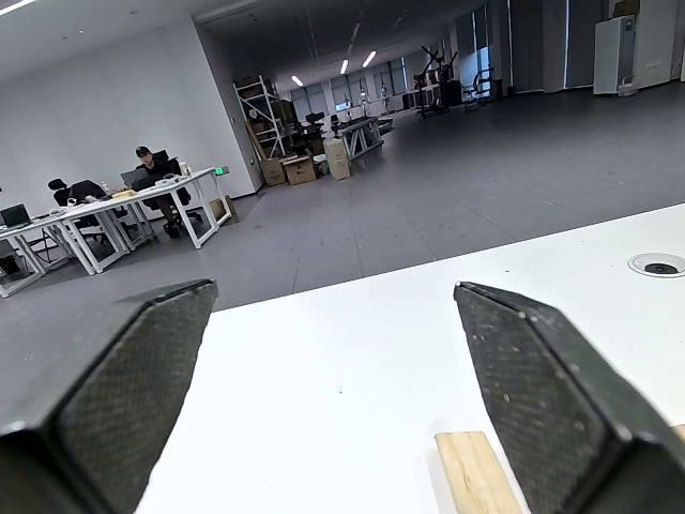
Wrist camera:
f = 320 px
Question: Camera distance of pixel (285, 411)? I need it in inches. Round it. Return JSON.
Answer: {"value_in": 13}

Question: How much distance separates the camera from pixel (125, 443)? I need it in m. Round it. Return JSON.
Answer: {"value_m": 0.07}

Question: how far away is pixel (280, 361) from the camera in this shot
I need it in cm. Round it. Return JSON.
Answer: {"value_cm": 41}

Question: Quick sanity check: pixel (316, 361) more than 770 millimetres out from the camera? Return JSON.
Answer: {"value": false}

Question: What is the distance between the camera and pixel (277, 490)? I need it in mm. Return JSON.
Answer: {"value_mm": 267}

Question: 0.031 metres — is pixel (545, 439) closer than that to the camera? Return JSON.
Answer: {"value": false}

